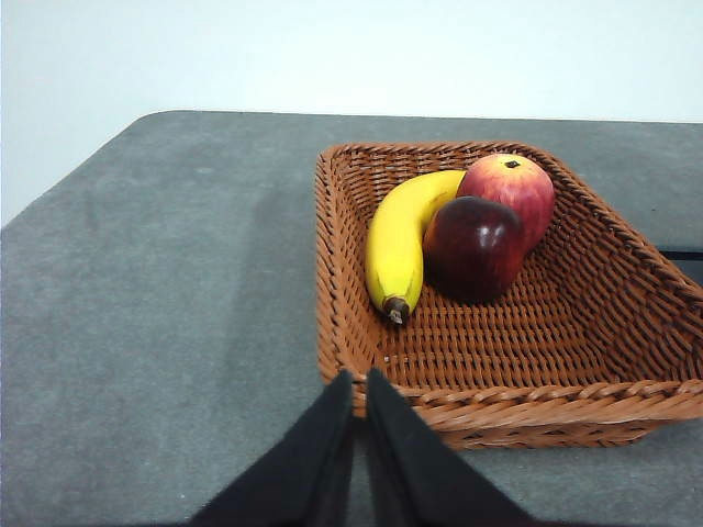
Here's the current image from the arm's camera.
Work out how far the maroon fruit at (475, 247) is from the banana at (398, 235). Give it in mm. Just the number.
50
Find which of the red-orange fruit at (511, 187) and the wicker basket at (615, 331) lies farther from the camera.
red-orange fruit
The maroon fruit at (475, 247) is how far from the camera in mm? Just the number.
297
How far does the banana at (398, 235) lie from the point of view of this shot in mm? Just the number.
320
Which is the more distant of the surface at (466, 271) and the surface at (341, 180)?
surface at (341, 180)
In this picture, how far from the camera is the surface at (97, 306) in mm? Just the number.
329
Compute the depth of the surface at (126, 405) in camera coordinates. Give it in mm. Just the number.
261
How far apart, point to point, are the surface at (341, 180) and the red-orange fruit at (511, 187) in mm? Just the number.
133
